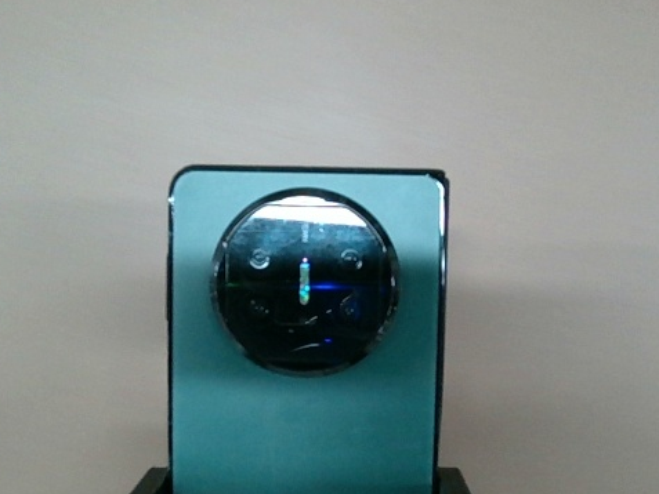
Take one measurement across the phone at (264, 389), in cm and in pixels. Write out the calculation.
Actual size ≈ 6.6 cm
Edge pixels: (170, 387), (439, 393)
Size in the image = √((439 - 170)² + (393 - 387)²) = 269 px
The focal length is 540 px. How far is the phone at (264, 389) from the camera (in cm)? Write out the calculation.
Distance from the camera = focal length × actual size / size in the image = 540 × 6.6 / 269 = 13.2 cm
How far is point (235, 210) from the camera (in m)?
0.126
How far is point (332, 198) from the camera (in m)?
0.123
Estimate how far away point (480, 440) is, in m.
0.245
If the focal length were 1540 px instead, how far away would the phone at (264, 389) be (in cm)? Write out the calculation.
Distance from the camera = focal length × actual size / size in the image = 1540 × 6.6 / 269 = 37.8 cm
